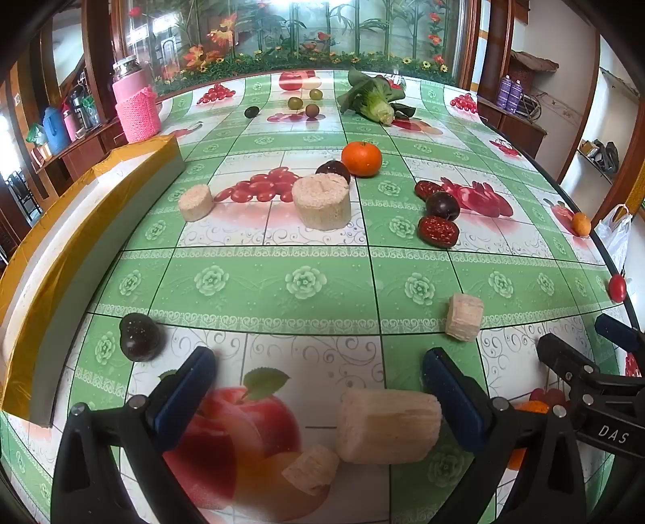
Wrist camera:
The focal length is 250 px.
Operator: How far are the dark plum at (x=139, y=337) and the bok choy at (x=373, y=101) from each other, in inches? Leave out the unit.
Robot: 15.0
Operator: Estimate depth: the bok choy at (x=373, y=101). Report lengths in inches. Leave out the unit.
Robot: 11.2
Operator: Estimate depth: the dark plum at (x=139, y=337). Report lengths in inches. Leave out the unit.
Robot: 3.8
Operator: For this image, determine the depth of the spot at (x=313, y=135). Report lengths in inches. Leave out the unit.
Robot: 10.5
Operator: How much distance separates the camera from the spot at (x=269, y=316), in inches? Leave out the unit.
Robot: 4.9
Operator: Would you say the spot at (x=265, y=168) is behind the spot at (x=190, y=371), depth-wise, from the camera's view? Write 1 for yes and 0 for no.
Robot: 1
